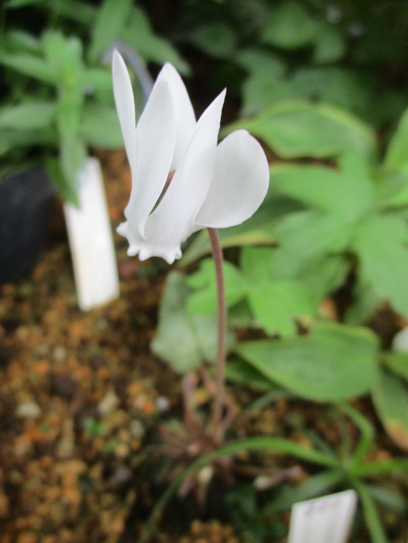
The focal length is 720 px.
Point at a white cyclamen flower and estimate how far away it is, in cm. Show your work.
Location: (184, 166)
Opposite edges: (117, 52), (202, 227)
Size in pixels = sqrt((202 - 117)^2 + (227 - 52)^2) = 195 px
Physical size: about 3.1 cm
Distance from the camera = focal length * physical size / size in pixels = 720 * 3.1 / 195 = 11.4 cm
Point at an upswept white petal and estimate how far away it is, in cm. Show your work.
Location: (185, 189)
Opposite edges: (158, 254), (224, 89)
Size in pixels = sqrt((224 - 158)^2 + (254 - 89)^2) = 178 px
Physical size: about 2.8 cm
Distance from the camera = focal length * physical size / size in pixels = 720 * 2.8 / 178 = 11.3 cm
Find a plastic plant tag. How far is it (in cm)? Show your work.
Location: (92, 240)
Opposite edges: (86, 160), (95, 306)
Size in pixels = sqrt((95 - 86)^2 + (306 - 160)^2) = 146 px
Physical size: about 4.5 cm
Distance from the camera = focal length * physical size / size in pixels = 720 * 4.5 / 146 = 22.2 cm
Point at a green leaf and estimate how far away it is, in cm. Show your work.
Location: (309, 131)
Opposite edges: (224, 128), (375, 140)
Size in pixels = sqrt((375 - 224)^2 + (140 - 128)^2) = 151 px
Physical size: about 5.1 cm
Distance from the camera = focal length * physical size / size in pixels = 720 * 5.1 / 151 = 24.3 cm
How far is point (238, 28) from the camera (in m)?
0.283
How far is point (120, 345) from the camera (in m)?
0.223
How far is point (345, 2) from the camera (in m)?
0.274
